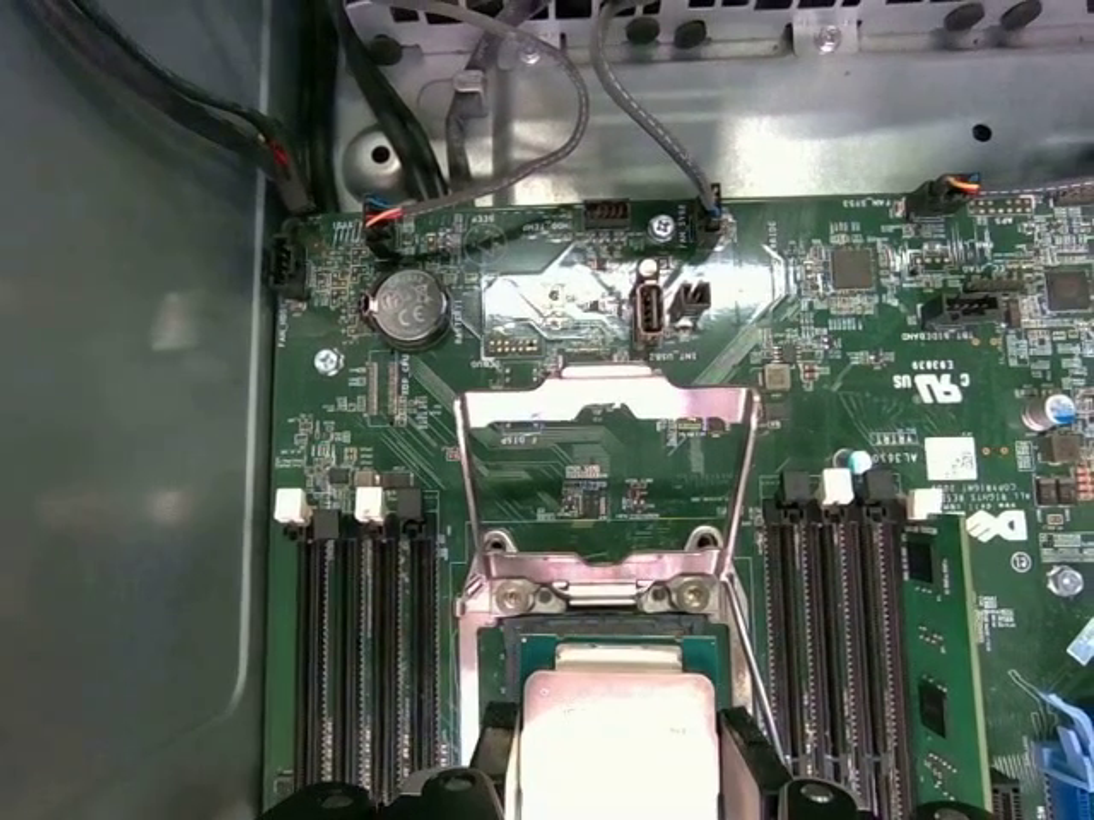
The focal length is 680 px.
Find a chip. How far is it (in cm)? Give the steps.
Position in the image: (1069, 281)
Edge pixels: (1069, 267), (1069, 310)
Span in pixels = 310 - 267 = 43 px
Real span ≈ 1.2 cm
Depth = focal length × real span / span in pixels = 680 × 1.2 / 43 = 19.0 cm
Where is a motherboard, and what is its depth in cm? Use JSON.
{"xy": [817, 402], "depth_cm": 18.4}
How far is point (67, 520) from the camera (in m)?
0.117
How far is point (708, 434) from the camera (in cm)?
18.4
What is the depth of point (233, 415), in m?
0.175
